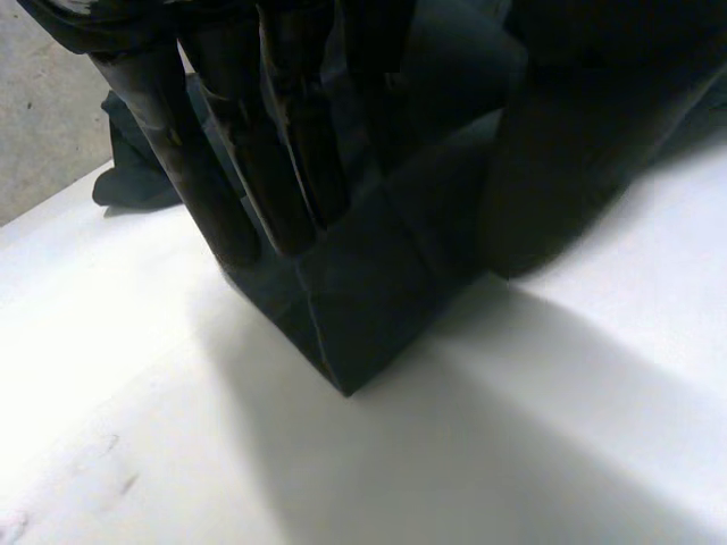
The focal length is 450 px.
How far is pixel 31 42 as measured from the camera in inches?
21.08

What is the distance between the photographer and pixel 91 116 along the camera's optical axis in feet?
1.94

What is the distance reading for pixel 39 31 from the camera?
0.54m

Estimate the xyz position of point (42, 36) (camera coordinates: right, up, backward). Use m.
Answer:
(-0.392, 0.292, -0.539)

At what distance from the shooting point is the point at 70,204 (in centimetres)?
54.2

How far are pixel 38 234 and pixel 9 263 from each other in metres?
0.05

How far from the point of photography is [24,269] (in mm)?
457

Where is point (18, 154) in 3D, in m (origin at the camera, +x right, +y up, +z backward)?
(-0.439, 0.154, -0.561)

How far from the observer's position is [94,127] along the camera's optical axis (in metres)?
0.60

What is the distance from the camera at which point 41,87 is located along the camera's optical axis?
55.3 centimetres

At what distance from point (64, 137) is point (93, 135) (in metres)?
0.03

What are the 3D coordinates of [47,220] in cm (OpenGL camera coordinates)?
(-38.2, 6.7, -53.2)

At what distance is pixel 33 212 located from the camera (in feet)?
1.86

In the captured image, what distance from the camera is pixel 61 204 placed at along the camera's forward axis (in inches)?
21.75
